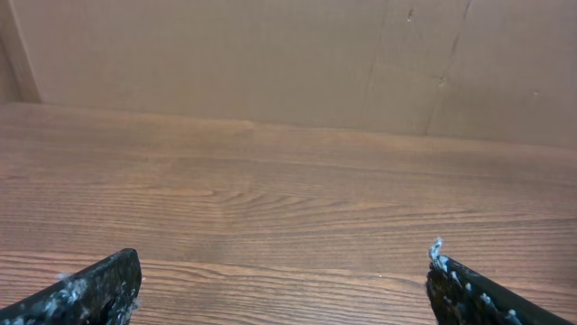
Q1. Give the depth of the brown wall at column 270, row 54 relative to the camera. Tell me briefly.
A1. Roughly 55.6 cm from the viewpoint.

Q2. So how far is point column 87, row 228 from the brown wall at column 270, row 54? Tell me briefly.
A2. Straight line: 40.9 cm.

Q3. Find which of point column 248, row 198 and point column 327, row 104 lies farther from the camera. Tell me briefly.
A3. Point column 327, row 104, it's more distant.

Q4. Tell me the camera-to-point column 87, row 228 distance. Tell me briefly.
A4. Estimated at 32.0 cm.

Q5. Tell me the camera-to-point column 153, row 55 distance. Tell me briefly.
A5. I'd estimate 55.7 cm.

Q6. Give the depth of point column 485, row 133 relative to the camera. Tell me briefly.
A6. I'd say 63.1 cm.

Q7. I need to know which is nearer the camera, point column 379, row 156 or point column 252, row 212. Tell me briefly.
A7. The nearer one is point column 252, row 212.

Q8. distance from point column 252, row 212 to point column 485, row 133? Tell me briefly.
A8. 55.5 cm

